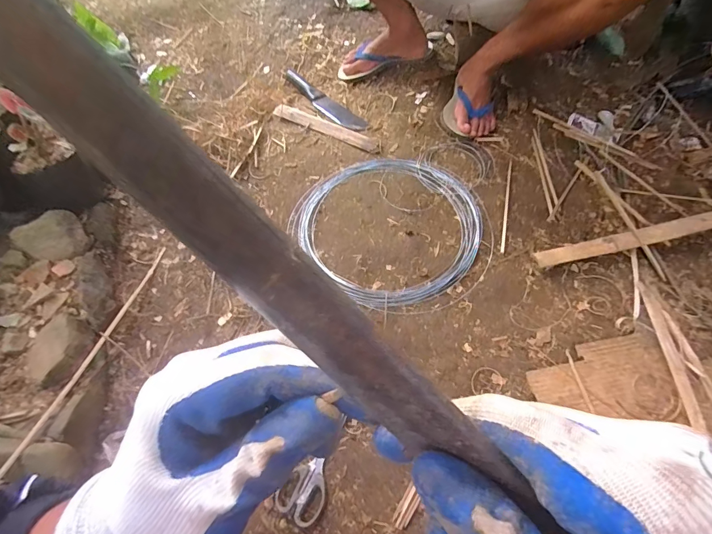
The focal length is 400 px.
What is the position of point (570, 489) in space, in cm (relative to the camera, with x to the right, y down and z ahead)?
(5.8, 6.0, 10.6)

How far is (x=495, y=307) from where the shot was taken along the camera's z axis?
71.8 cm

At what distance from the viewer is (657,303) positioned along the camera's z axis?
0.69 metres

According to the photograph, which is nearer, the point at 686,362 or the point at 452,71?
the point at 686,362

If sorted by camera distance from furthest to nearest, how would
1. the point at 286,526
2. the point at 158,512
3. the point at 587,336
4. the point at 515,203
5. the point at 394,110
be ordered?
the point at 394,110, the point at 515,203, the point at 587,336, the point at 286,526, the point at 158,512

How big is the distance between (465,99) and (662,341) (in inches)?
24.17

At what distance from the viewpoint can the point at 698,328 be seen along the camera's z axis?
679 millimetres

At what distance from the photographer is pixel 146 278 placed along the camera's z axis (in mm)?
830

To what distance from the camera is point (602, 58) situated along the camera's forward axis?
1.03 metres

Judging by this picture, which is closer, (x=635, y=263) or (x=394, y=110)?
(x=635, y=263)

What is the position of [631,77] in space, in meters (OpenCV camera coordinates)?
(0.689, -0.474, 0.989)

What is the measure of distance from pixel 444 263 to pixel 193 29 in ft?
3.72

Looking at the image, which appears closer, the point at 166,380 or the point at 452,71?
the point at 166,380

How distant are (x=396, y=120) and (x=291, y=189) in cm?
31.3

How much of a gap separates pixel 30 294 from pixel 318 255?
1.739ft

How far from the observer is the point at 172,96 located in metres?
1.13

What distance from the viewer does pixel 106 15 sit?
4.107 ft

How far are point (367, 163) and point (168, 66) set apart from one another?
74.0 cm

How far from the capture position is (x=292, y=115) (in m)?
1.00

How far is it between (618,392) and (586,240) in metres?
0.29

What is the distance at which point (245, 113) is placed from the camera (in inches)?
40.75

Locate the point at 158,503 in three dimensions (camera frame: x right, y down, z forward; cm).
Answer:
(-7.6, 9.1, 15.3)

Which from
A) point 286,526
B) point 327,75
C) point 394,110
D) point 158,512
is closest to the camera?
point 158,512
